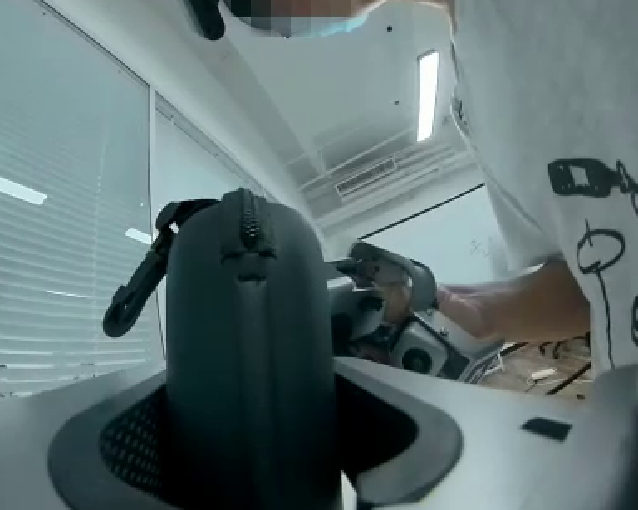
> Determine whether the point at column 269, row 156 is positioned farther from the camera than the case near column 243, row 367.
yes
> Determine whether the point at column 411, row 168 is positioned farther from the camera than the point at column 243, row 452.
yes
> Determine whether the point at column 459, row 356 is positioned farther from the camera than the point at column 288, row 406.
yes
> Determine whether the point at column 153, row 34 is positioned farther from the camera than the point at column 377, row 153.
no
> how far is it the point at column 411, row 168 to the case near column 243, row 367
approx. 3964 mm
